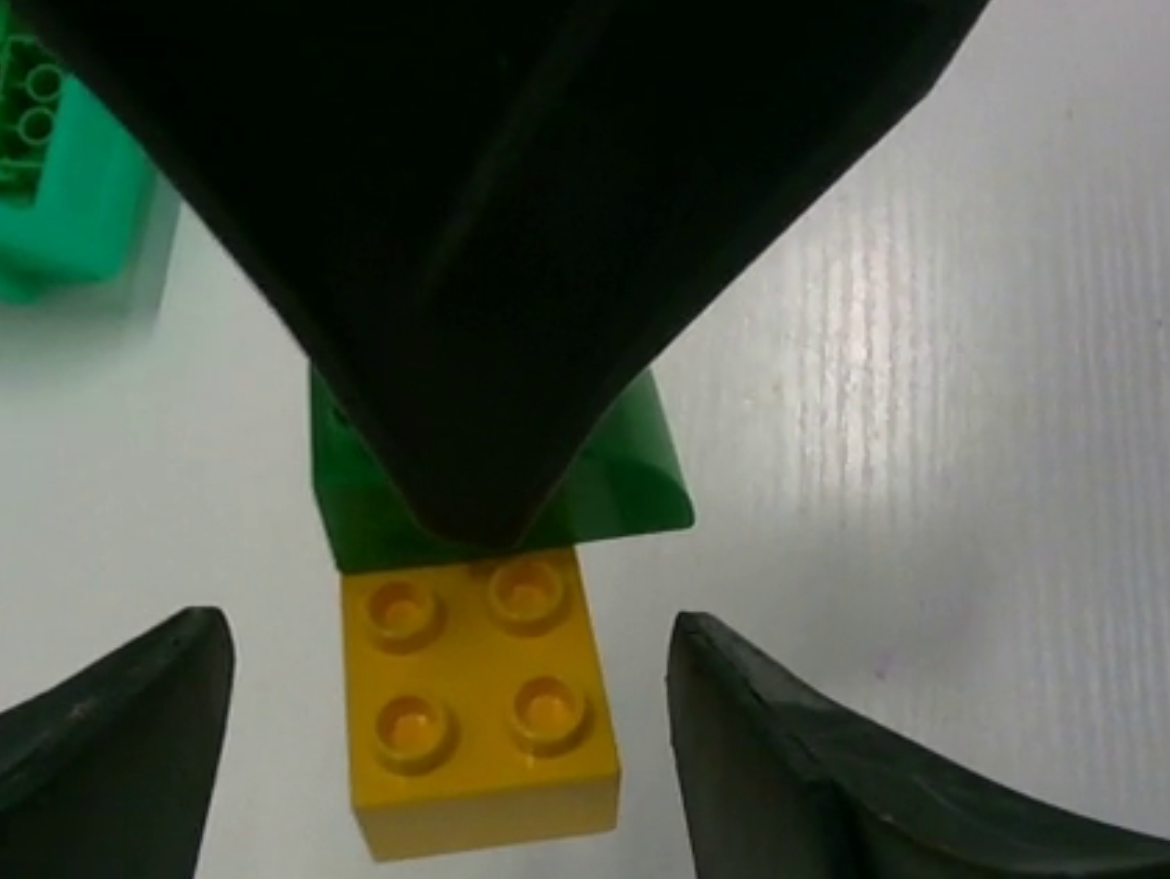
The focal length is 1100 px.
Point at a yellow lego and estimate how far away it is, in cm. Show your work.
Location: (482, 732)
Edge pixels: (458, 565), (493, 843)
Size in the image = sqrt((493 - 458)**2 + (843 - 565)**2) = 280 px
Actual size ~ 3.2 cm
Depth = focal length * actual size / size in the image = 1100 * 3.2 / 280 = 12.6 cm
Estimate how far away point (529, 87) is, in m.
0.078
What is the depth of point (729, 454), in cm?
28.8
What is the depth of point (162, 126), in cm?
7.8
